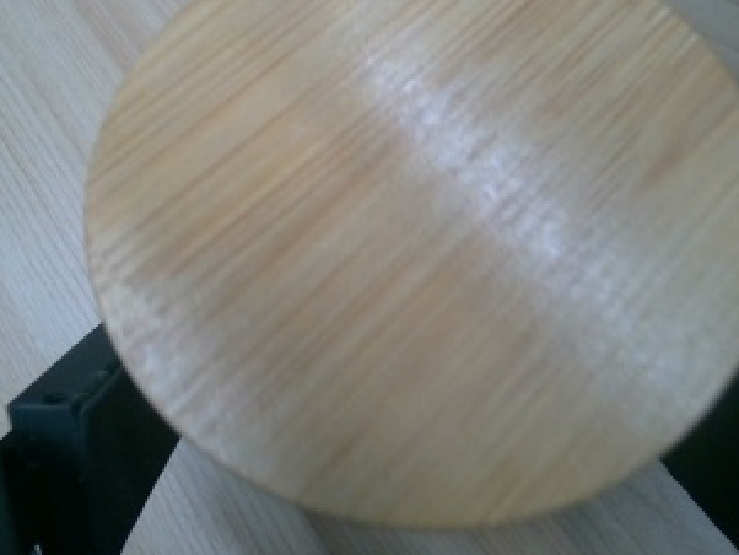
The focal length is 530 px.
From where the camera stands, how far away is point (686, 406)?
45mm

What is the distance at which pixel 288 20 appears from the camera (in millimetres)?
60

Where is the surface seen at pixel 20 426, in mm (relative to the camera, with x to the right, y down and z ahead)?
(-40, 17, 60)

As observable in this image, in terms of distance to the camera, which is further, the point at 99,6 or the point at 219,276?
the point at 99,6

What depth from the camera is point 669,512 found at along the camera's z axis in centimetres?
12.0

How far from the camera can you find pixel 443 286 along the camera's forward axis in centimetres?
4.9

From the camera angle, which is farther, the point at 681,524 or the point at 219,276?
the point at 681,524

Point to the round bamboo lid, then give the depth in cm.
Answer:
(435, 249), 5.0 cm

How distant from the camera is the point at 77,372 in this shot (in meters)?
0.066

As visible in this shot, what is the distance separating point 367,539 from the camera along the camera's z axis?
11.9 cm

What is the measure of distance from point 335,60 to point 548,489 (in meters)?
0.047

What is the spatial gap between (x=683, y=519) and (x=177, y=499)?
0.375 ft

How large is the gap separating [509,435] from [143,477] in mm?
54

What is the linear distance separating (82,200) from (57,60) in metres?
0.053

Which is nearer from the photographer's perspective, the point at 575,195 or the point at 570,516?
the point at 575,195

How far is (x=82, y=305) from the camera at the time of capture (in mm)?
139

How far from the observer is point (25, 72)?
165mm

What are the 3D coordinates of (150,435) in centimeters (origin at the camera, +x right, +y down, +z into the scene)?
(-3.1, 2.3, 7.5)
